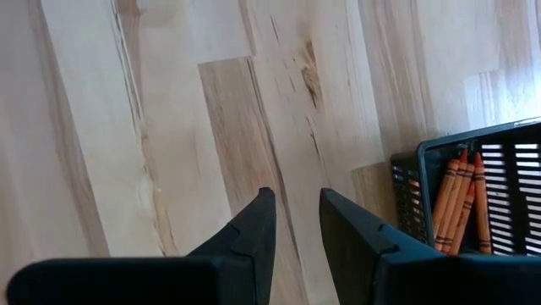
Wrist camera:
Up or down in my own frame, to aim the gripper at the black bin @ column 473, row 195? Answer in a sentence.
Move down.
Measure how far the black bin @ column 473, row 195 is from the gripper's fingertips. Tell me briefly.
Something like 206 millimetres.
